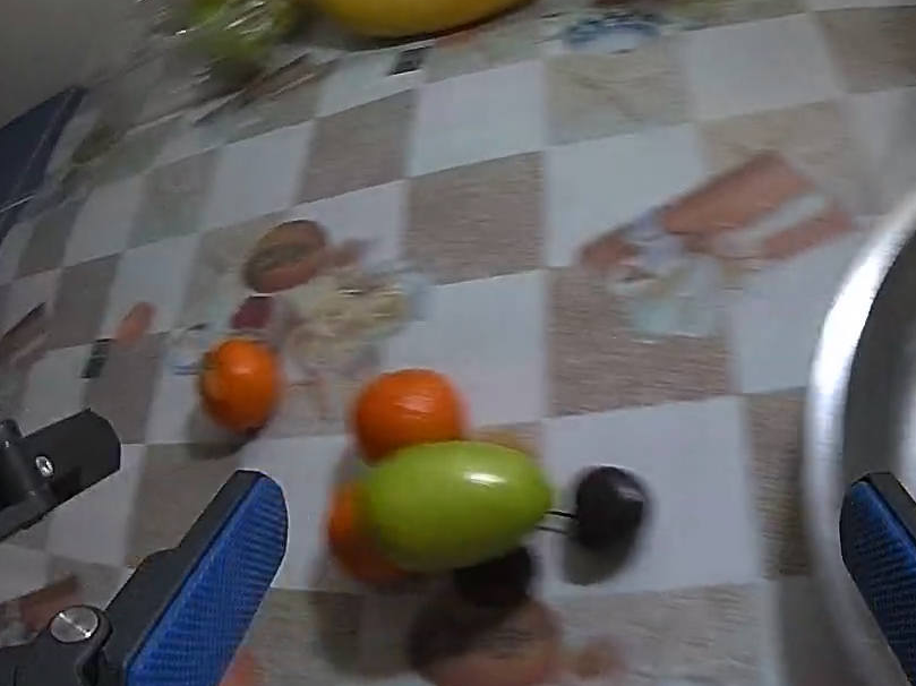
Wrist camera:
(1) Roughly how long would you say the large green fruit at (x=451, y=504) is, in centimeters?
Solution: 5.0 centimeters
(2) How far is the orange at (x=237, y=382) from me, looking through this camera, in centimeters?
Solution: 24.8 centimeters
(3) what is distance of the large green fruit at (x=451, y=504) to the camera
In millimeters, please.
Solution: 173 millimeters
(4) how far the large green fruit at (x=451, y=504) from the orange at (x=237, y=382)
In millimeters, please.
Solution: 125 millimeters
